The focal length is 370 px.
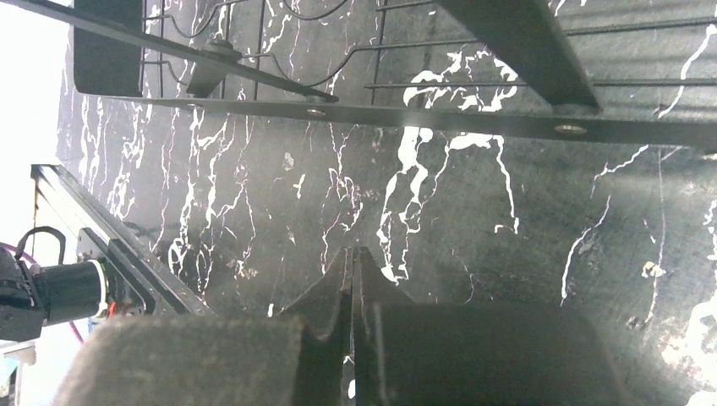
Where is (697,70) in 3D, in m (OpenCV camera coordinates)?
(0.116, -0.047, 0.124)

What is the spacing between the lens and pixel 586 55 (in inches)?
5.64

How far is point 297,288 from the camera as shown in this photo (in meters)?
0.242

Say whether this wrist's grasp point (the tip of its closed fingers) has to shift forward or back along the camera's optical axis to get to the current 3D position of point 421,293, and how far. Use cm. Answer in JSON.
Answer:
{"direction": "forward", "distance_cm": 3.9}

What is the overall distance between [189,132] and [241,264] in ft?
0.422

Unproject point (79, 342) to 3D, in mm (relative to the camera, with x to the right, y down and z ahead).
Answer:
(-367, 179, 476)

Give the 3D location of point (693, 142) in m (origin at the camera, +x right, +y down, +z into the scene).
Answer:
(0.112, -0.022, 0.122)

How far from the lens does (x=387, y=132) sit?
0.198 meters

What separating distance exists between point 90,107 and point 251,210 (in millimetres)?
343

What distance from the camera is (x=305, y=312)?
0.077 meters

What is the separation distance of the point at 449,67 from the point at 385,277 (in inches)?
4.67

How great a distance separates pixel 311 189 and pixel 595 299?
0.159 m

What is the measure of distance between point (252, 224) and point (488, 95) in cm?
18.2

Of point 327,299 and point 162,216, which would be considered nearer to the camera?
point 327,299

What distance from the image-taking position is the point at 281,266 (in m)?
0.251

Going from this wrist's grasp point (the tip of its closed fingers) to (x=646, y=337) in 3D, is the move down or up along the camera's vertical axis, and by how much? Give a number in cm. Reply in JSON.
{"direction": "down", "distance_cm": 3.1}

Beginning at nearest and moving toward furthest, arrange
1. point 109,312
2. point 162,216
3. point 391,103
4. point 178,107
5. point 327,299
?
point 327,299 → point 391,103 → point 178,107 → point 162,216 → point 109,312

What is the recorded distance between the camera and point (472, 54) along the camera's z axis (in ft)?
0.559

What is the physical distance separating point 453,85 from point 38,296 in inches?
16.75

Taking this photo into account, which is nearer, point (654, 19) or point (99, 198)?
point (654, 19)

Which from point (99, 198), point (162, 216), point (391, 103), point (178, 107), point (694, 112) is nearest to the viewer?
point (694, 112)

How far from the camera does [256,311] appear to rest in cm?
26.8

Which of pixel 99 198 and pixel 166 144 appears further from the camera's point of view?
pixel 99 198

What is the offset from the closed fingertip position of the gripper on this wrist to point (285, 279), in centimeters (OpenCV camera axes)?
(-4.2, 3.2, 9.9)

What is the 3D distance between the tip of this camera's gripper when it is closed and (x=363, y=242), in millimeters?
61

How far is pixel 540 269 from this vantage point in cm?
15.5

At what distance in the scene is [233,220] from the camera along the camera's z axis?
28.1cm
